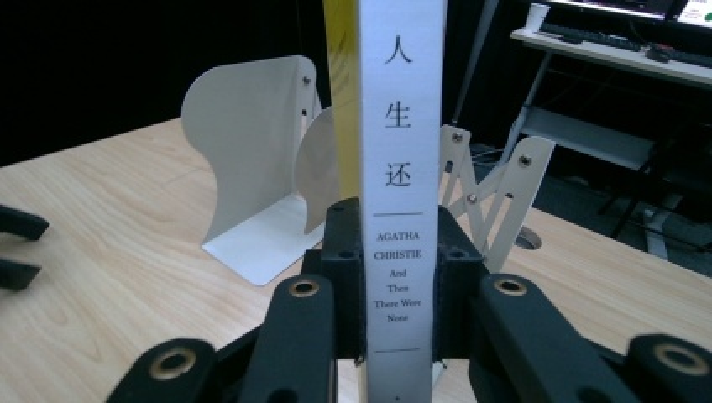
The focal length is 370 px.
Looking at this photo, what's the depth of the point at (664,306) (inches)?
Approx. 15.3 in

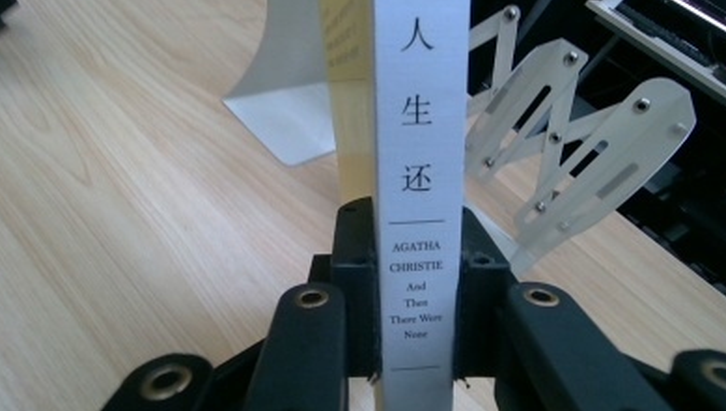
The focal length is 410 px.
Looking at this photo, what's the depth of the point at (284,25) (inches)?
Approx. 12.6 in

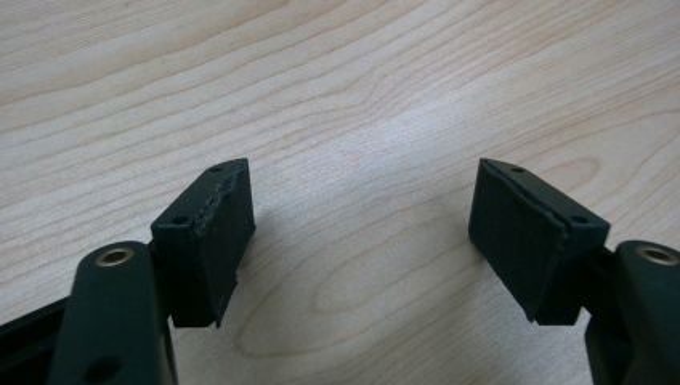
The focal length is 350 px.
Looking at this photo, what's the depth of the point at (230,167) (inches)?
Approx. 3.4 in

